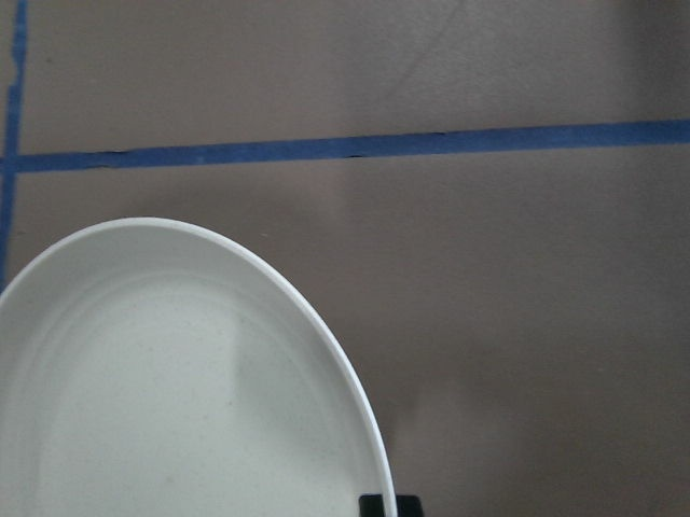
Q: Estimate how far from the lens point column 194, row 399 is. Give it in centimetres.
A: 20.2
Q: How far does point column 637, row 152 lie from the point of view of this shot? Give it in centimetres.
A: 21.0
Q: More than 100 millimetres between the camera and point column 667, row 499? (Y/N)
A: Y
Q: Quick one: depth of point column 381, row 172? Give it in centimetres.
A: 23.1
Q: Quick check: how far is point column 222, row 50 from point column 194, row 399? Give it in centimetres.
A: 17.0
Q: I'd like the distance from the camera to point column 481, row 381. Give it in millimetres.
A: 213
